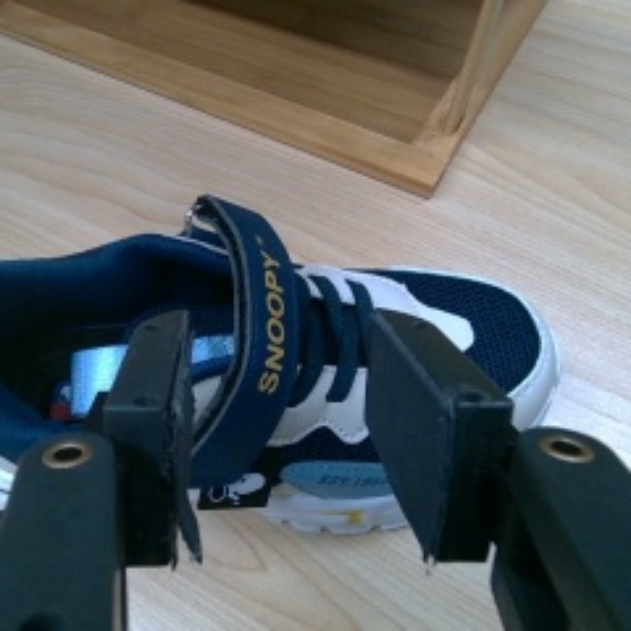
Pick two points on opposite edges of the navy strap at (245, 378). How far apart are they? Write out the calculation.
Actual span ≈ 7.7 cm
Edge pixels: (245, 209), (245, 471)
Span in the image = 471 - 209 = 262 px
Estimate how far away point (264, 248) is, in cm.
16.3
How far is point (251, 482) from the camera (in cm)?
16.9
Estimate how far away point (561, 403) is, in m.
0.227
